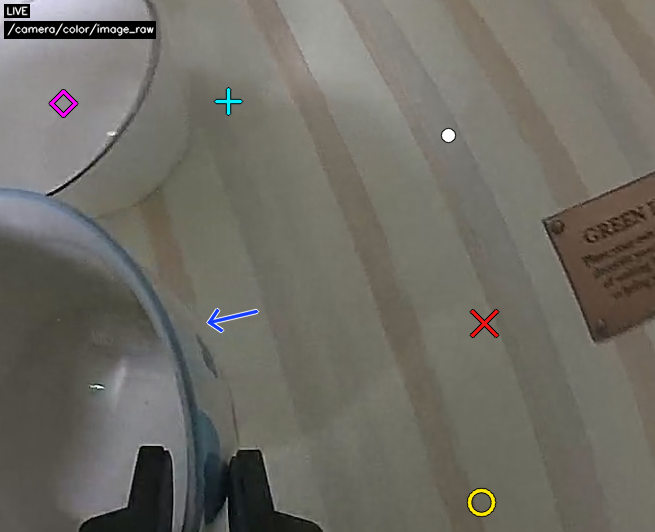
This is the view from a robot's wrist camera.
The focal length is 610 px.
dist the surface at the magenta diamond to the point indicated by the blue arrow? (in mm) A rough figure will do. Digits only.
147
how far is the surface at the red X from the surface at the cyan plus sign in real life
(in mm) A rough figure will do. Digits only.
149
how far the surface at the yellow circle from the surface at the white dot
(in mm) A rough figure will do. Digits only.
141
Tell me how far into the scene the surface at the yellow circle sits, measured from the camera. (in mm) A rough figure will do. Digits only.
207
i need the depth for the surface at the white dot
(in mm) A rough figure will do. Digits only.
243
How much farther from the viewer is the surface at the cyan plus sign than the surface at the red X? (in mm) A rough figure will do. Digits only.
51
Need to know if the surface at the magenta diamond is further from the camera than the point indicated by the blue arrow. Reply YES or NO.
YES
